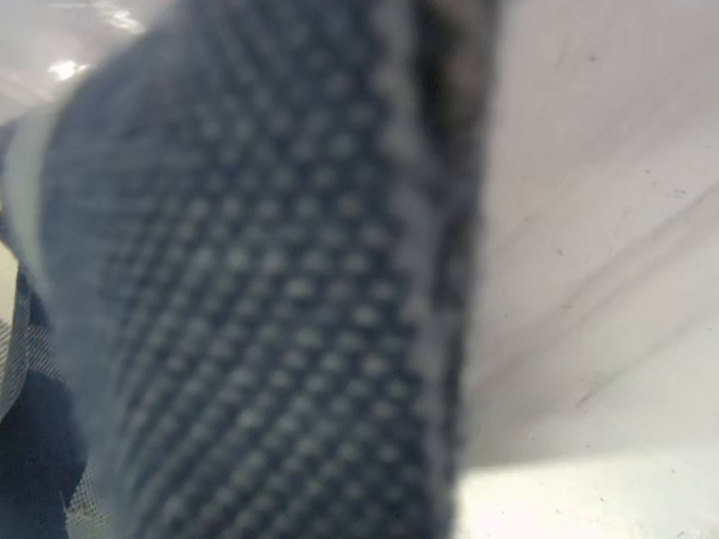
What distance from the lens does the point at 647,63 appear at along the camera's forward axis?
0.865 feet

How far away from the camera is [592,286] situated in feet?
0.880

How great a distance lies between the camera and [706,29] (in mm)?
256

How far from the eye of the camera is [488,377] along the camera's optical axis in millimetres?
285

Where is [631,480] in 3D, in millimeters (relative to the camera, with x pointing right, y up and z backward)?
(141, -102, -258)

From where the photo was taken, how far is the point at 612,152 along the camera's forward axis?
0.268m

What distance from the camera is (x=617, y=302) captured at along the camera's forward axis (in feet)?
0.865

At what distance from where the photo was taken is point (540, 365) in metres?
0.276

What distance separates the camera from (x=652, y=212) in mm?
260

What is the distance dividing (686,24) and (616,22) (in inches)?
1.24

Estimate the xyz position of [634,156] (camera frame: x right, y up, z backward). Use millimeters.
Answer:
(139, 53, -264)

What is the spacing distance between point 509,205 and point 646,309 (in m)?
0.085

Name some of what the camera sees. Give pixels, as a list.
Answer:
- scarf [289, 332]

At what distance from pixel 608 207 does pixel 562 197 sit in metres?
0.023

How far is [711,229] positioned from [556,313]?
0.263 feet
